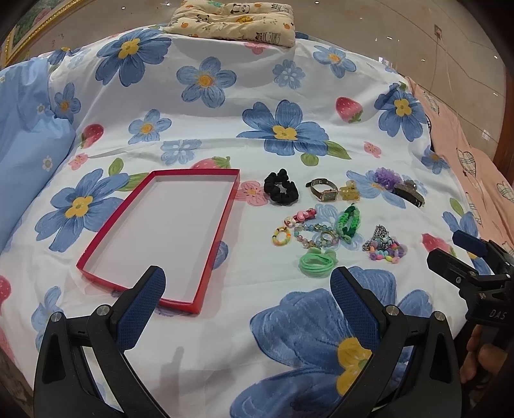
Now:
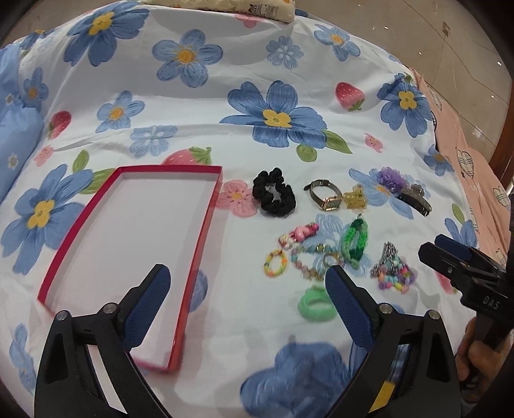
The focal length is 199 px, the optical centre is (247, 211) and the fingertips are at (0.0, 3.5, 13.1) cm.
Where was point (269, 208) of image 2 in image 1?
[277, 198]
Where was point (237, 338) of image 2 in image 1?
[250, 286]
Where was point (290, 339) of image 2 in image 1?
[292, 289]
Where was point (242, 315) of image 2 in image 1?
[254, 271]
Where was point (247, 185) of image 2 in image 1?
[259, 184]
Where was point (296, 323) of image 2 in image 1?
[297, 276]
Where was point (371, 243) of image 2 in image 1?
[363, 225]
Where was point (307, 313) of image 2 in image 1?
[306, 270]
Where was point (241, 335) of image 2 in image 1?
[253, 284]
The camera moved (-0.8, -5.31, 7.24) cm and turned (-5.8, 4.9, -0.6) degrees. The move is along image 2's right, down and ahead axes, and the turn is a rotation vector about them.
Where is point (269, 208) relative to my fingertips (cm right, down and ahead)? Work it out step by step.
Same point in image 1: (277, 198)
Lens distortion: small
With the camera's turn undone = (277, 198) rotated by (5.8, -4.9, 0.6) degrees = (260, 178)
Parallax in y = 178 - 208 = -30 px
Pixels from centre = 178 - 211 = -33 px
Depth = (focal length · move down - pixels from centre · move ahead) / parallax = (199 · (-5.31) - (-33) · 7.24) / (-30) = (-1056.69 - (-238.92)) / (-30) = -817.77 / (-30) = 27.3 cm
Right of the camera = (x - centre x) · depth / focal length = (269 - 247) · 27.3 / 199 = 3.0 cm
Down from the camera = (y - centre y) · depth / focal length = (208 - 211) · 27.3 / 199 = -0.4 cm
Offset = (right, down, depth) - fingertips = (3.0, -0.4, 27.3) - (0.0, 3.5, 13.1) = (3.0, -3.9, 14.2) cm
Would closing now pinch that exact spot? no
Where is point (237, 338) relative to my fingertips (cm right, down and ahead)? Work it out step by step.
Same point in image 1: (250, 286)
Lens distortion: too large to triangulate
Estimated depth ≈ 16.2 cm
Right of the camera ≈ -1.0 cm
Down from the camera ≈ 12.1 cm
Offset = (right, down, depth) - fingertips = (-1.0, 12.1, 16.2) - (0.0, 3.5, 13.1) = (-1.0, 8.6, 3.1) cm
Would closing now pinch that exact spot? no
